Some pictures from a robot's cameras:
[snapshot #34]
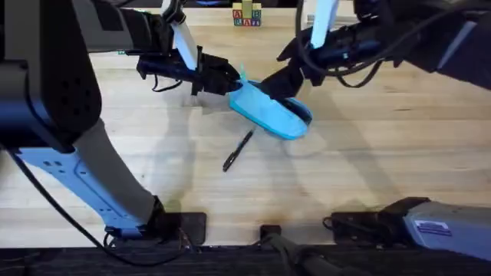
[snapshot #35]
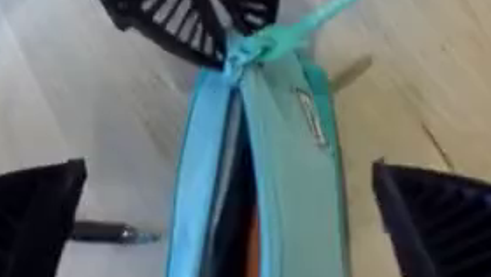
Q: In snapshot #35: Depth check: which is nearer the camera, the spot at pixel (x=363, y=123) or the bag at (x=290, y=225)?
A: the bag at (x=290, y=225)
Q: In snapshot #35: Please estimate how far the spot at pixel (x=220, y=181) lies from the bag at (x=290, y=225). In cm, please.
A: about 3.8 cm
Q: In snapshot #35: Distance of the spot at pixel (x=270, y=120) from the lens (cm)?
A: about 27.2 cm
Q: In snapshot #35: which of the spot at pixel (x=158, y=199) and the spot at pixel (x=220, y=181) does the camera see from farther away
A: the spot at pixel (x=158, y=199)
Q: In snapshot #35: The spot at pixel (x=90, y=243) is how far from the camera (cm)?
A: about 36.9 cm
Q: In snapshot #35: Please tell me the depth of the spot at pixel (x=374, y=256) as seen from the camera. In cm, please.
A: about 34.5 cm
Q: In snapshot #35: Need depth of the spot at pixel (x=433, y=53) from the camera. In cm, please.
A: about 36.5 cm
